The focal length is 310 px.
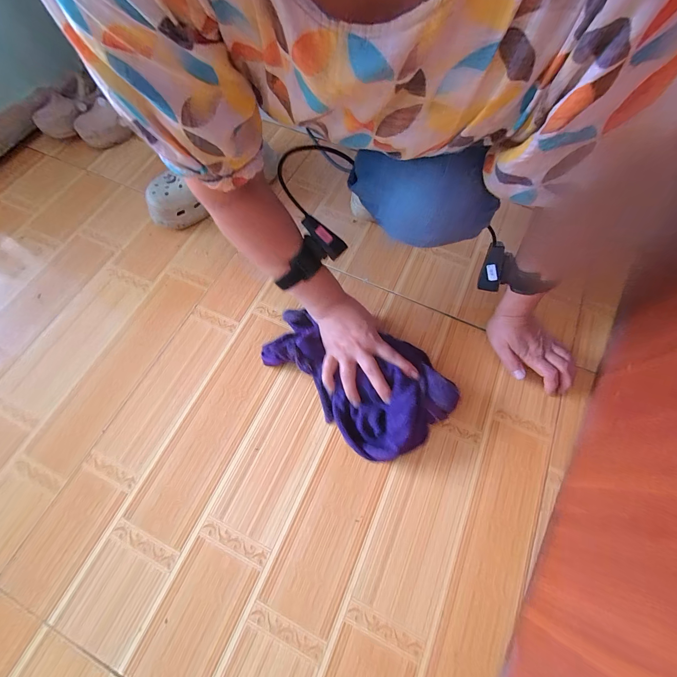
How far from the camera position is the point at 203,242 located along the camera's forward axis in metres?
0.591

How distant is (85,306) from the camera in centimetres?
53.4

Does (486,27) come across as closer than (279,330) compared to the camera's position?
Yes

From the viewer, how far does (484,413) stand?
47.2 cm

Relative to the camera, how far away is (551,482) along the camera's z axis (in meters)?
0.436

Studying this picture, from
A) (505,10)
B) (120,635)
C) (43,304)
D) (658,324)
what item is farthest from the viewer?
(43,304)

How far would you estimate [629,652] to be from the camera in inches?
10.11

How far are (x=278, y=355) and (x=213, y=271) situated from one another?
0.778 feet

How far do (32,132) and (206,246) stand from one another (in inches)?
21.51

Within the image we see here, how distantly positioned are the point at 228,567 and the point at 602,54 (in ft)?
1.852

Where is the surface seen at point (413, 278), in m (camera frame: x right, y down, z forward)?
(0.139, -0.109, 0.560)

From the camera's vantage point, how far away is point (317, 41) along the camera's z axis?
184 millimetres

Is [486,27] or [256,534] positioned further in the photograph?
[256,534]

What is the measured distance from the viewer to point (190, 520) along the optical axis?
411 millimetres

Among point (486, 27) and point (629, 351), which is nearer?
point (486, 27)

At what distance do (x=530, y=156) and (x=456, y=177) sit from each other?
7.9cm

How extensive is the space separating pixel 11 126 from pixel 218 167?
2.572 feet

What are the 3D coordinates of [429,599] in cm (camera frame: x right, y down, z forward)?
(11.5, 32.9, 38.9)

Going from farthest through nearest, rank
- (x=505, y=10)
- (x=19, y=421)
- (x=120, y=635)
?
(x=19, y=421) → (x=120, y=635) → (x=505, y=10)

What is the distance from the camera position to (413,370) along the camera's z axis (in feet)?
1.399

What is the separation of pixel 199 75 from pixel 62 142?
2.541 feet

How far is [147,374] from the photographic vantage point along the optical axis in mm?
488

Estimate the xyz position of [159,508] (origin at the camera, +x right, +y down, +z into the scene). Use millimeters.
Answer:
(-242, 230, 417)
